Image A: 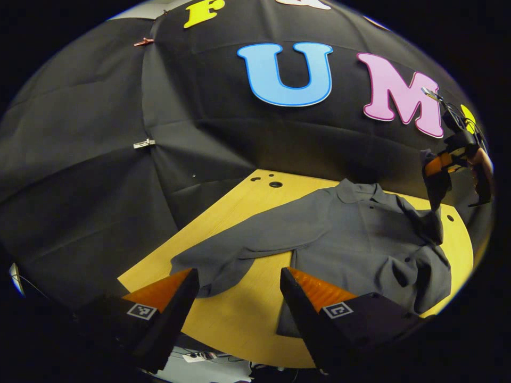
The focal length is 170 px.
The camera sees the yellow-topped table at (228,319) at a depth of 202 mm.
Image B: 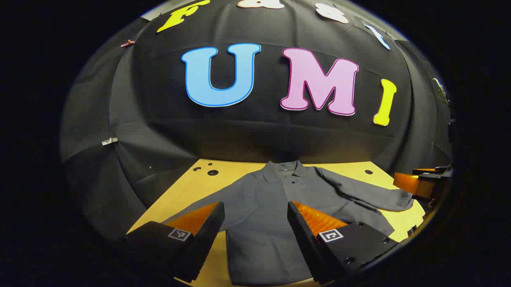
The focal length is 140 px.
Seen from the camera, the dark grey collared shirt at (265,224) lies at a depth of 302 mm.
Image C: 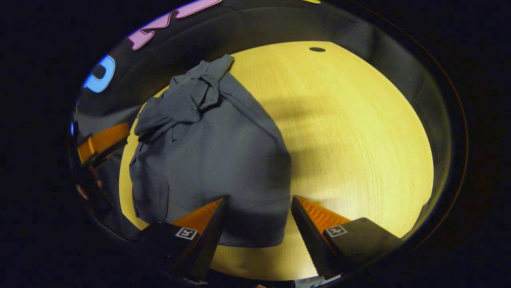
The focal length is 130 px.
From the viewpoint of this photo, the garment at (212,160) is 186 mm away.
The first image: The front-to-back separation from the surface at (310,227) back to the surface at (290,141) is 220 mm.
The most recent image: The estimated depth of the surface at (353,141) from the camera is 136 mm.
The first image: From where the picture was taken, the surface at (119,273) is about 516 mm away.
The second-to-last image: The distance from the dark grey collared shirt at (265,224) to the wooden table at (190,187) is 335 mm.
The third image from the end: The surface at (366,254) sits 307 mm from the camera.
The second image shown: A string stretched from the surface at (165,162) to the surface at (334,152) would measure 934 mm.
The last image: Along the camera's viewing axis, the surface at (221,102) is 235 mm out.
